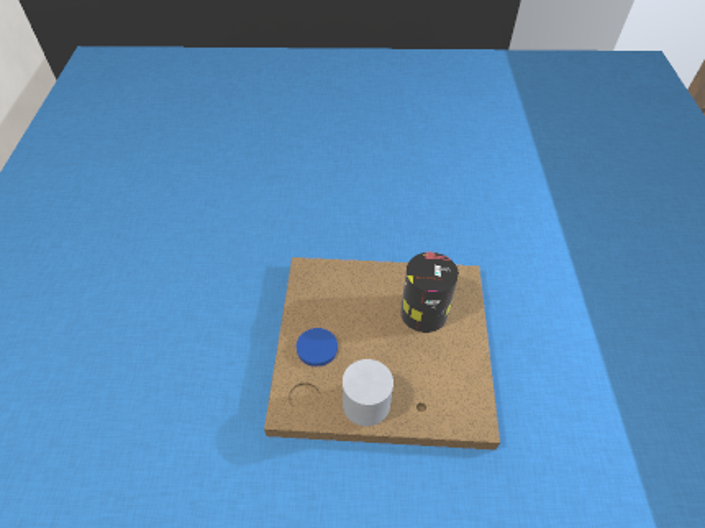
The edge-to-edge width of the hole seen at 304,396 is 26 millimeters.
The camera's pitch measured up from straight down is 41 deg.
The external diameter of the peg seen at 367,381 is 39 millimeters.
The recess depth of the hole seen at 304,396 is 4 millimeters.
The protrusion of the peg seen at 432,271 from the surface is 60 millimeters.
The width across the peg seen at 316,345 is 36 millimeters.
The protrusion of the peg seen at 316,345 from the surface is 6 millimeters.
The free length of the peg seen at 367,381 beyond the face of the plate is 39 millimeters.
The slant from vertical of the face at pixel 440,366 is 90 deg.
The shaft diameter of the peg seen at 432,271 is 43 millimeters.
